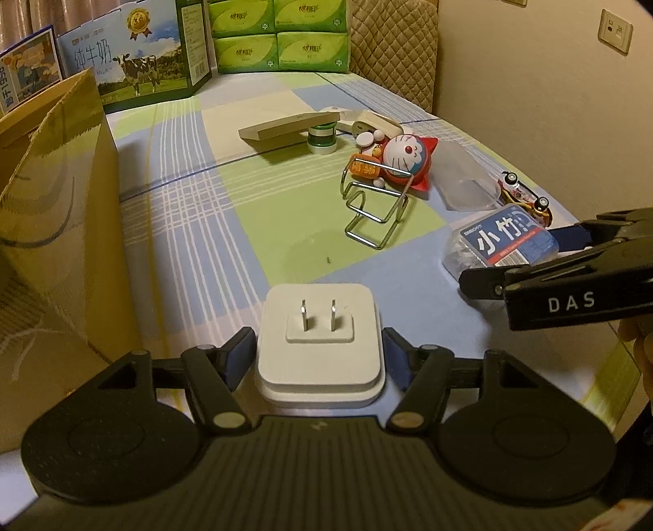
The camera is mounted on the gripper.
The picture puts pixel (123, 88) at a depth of 39.5 centimetres.
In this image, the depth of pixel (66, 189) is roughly 11.2 centimetres.
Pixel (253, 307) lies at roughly 18.0 centimetres from the camera.
